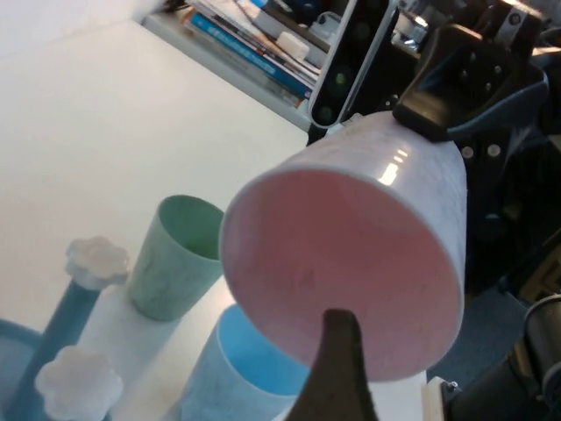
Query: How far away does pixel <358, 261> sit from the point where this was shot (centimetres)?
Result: 18.3 centimetres
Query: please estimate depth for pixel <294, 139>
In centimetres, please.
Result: 102.0 centimetres
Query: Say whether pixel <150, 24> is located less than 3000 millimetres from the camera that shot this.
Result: Yes
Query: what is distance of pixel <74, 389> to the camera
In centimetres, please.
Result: 22.4 centimetres
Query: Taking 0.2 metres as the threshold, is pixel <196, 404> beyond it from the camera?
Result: Yes
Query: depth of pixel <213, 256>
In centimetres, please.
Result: 48.6 centimetres
